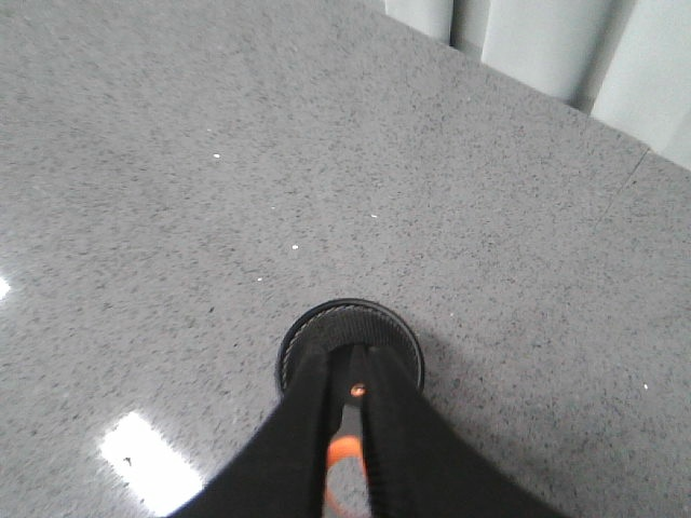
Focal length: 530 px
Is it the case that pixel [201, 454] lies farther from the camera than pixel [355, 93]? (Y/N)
N
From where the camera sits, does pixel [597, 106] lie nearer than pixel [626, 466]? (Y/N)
N
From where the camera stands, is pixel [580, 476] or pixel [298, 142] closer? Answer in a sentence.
In the comparison between pixel [580, 476] and pixel [298, 142], the closer to the camera is pixel [580, 476].
